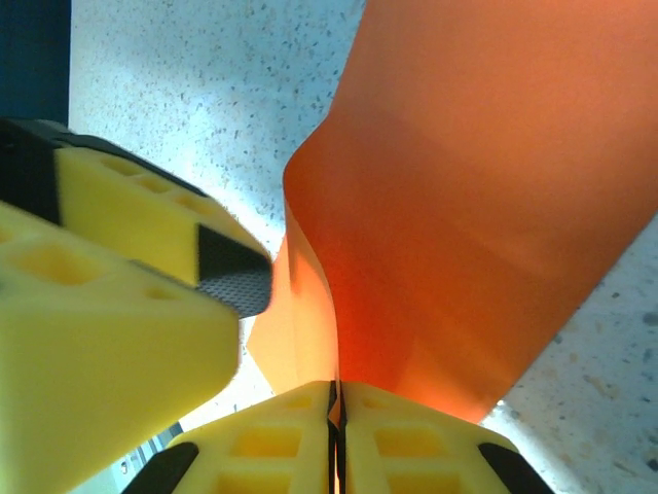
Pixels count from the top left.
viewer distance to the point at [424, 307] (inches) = 4.4
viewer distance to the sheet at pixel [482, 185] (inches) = 3.8
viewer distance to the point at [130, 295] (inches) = 2.4
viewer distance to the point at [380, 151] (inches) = 4.8
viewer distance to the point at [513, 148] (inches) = 3.6
